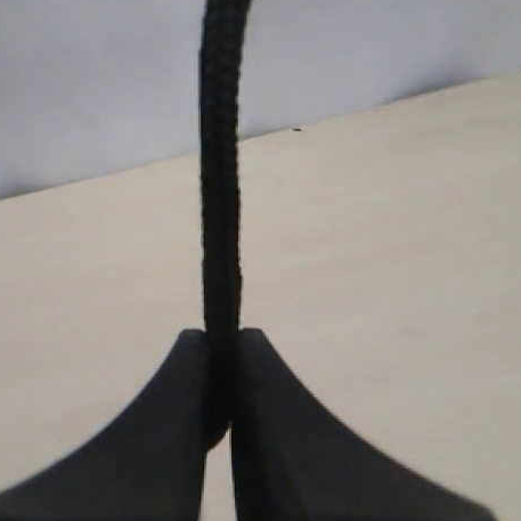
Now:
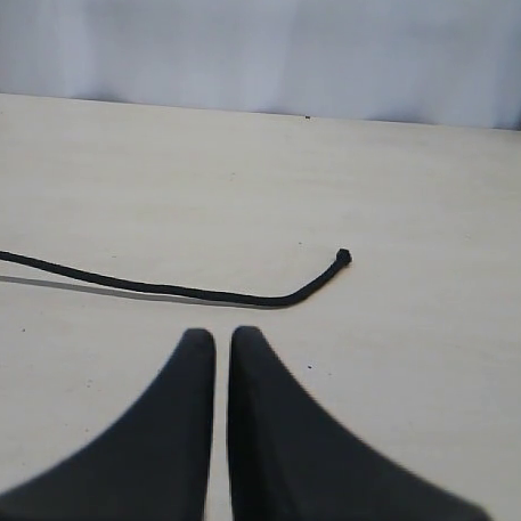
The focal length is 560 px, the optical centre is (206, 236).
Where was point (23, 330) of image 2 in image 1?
out of view
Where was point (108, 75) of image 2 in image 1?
[6, 164]
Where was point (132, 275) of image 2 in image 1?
out of view
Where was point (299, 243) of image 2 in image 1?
hidden
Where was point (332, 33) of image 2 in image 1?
[295, 8]
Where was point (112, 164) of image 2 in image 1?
[31, 329]
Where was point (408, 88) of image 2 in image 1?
[430, 44]
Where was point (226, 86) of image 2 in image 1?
[168, 125]
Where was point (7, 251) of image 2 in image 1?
out of view
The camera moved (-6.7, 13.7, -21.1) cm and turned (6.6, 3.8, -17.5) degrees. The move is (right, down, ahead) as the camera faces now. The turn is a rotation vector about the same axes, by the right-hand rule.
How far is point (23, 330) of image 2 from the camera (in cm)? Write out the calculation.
In image 1: out of view, so can't triangulate
Depth ≈ 37.9 cm
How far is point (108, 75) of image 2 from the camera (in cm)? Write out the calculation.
In image 1: (6, 164)
Lens distortion: small
With the camera's turn undone = (6, 164) rotated by (-6.6, -3.8, 17.5) degrees = (-11, 164)
Parallax in x = -11 - 108 = -119 px
Pixels from centre = -11 - 206 = -217 px
Depth = (focal length × move right - pixels from centre × move ahead) / parallax = (560 × (-6.7) - (-217) × (-21.1)) / (-119) = (-3752 - 4578.7) / (-119) = -8330.7 / (-119) = 70.0 cm
